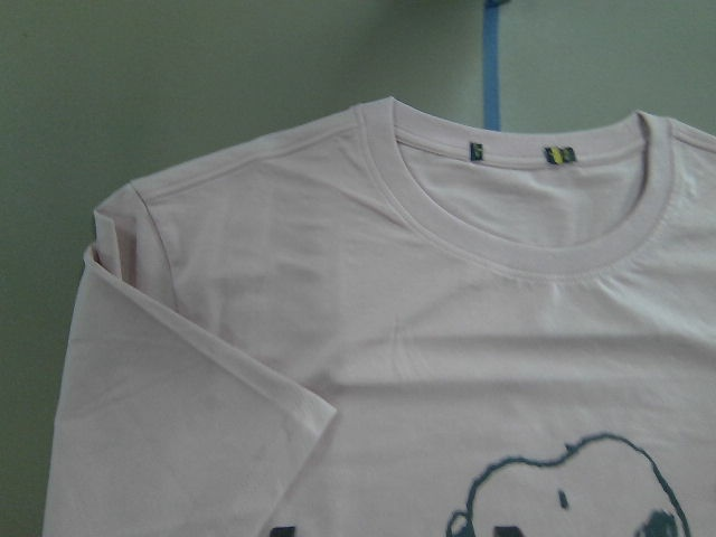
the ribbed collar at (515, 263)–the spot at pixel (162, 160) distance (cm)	20.2
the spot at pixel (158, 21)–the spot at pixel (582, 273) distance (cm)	28.8
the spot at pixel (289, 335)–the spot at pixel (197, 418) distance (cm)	5.8
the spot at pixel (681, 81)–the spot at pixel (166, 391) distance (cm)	36.1
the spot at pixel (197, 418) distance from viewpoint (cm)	24.7
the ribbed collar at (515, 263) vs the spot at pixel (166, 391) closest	spot at pixel (166, 391)
